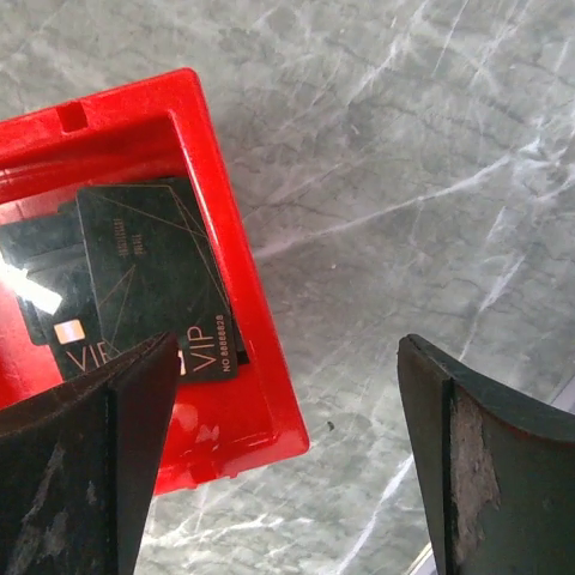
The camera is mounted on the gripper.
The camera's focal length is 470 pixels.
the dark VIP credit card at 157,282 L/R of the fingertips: Left.
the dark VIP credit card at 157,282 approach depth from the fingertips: 4 cm.
